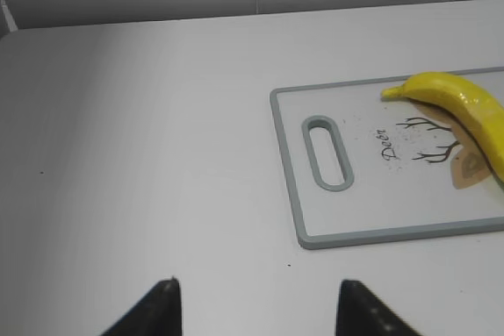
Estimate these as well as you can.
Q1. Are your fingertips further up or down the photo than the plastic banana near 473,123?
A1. down

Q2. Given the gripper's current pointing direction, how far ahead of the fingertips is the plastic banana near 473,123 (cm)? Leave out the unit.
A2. 34.6

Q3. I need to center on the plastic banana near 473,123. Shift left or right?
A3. right

